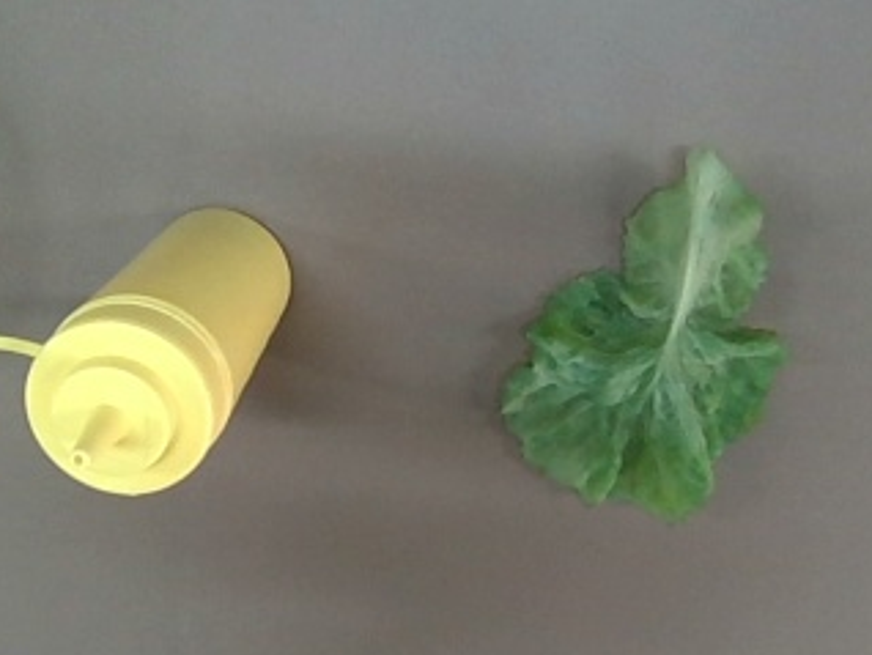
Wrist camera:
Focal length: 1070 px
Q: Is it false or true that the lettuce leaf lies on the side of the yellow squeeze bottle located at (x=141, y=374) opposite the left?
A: true
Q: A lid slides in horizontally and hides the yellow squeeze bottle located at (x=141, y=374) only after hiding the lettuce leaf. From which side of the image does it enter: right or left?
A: right
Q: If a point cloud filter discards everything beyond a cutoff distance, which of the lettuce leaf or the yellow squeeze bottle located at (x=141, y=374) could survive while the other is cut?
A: the yellow squeeze bottle
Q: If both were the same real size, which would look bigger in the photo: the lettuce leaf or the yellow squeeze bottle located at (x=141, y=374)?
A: the yellow squeeze bottle
